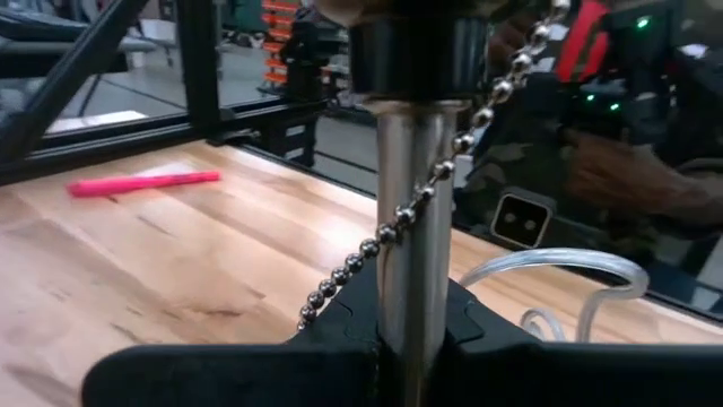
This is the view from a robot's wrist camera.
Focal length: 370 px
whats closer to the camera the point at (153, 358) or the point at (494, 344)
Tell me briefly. Pretty sure it's the point at (153, 358).
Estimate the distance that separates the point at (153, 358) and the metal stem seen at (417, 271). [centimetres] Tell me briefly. My estimate is 3.7 centimeters.
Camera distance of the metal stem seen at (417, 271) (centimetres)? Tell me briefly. Its depth is about 5.8 centimeters.
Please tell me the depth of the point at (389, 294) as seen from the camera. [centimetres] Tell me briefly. Approximately 6.1 centimeters.
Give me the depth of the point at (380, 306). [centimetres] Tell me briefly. I'd estimate 6.4 centimeters.
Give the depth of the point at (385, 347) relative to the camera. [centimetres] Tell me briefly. That's 6.3 centimeters.
